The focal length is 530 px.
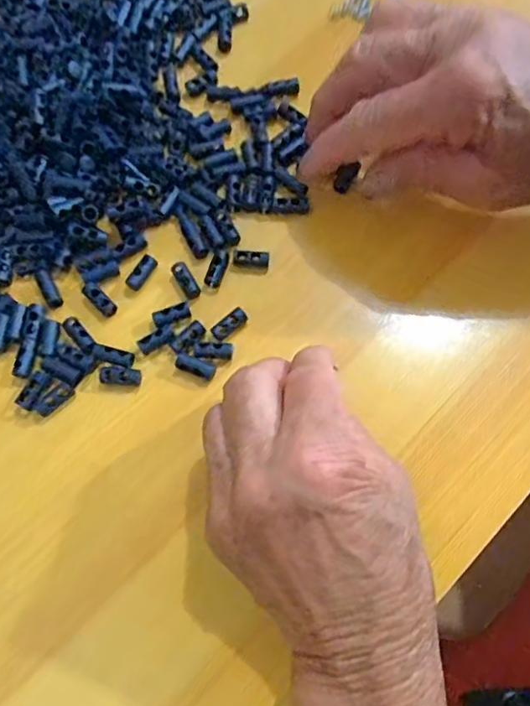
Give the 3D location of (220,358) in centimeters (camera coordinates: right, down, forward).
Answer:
(-2.1, 0.3, 25.3)

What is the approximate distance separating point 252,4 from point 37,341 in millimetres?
264

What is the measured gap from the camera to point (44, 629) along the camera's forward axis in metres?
0.211

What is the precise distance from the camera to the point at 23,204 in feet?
0.923

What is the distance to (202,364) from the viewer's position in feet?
0.812

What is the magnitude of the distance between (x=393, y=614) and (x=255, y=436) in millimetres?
75

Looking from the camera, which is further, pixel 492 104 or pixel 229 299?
pixel 229 299

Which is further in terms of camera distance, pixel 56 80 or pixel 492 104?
pixel 56 80

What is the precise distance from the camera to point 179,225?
0.282m

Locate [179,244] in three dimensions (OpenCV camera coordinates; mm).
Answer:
(-43, -54, 279)

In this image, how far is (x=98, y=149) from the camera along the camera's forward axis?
286 mm

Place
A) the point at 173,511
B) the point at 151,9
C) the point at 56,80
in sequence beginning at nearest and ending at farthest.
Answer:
the point at 173,511 → the point at 56,80 → the point at 151,9

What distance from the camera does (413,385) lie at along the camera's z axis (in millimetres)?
256

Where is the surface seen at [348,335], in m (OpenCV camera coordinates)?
(0.041, -0.008, 0.262)

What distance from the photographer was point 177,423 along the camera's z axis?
0.246m

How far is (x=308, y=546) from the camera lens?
6.48 inches

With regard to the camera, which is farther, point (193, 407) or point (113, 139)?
point (113, 139)

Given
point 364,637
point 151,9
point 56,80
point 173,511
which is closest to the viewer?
point 364,637

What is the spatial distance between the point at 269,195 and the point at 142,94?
0.311ft

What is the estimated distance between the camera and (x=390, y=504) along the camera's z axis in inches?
6.99

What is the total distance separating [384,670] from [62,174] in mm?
268

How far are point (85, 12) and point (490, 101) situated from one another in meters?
0.241

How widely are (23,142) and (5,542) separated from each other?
0.647 feet
